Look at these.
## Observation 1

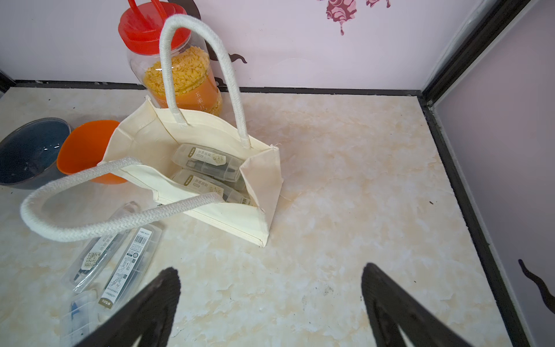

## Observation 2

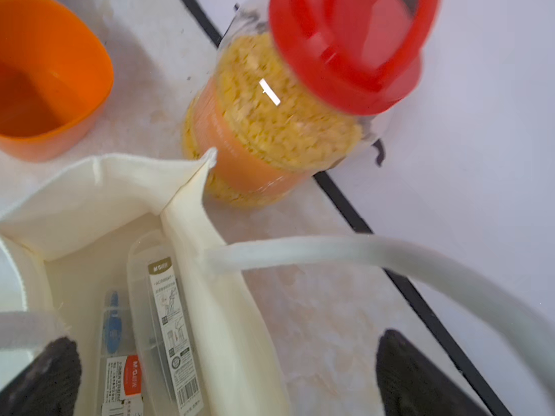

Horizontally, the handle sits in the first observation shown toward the left.
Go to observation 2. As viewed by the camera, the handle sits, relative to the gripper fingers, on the right.
